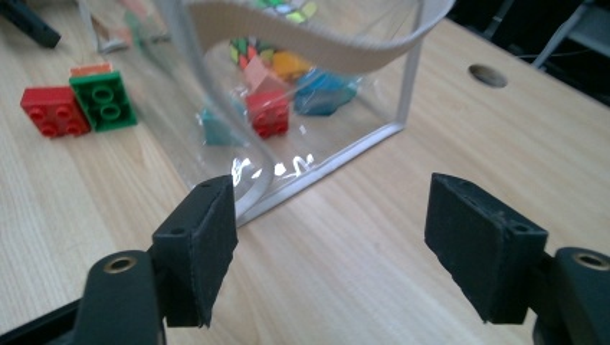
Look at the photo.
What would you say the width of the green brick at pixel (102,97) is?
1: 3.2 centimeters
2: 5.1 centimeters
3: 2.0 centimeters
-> 1
